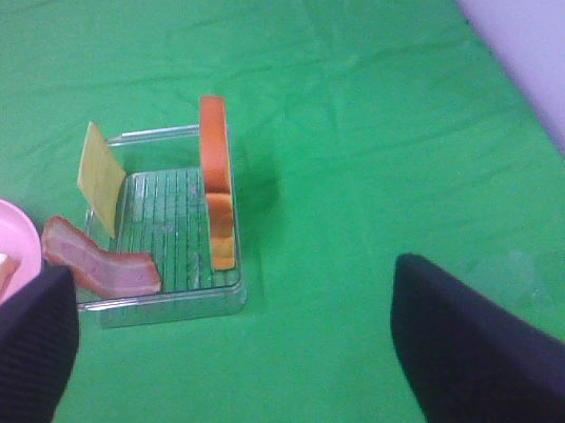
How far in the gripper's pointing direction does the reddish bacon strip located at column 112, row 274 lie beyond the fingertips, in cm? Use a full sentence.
The remaining forward travel before the fingers are even with the reddish bacon strip located at column 112, row 274 is 27.8 cm.
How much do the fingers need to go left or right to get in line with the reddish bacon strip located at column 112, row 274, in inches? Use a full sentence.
Measured sideways from the fingers, the position of the reddish bacon strip located at column 112, row 274 is 3.6 in left.
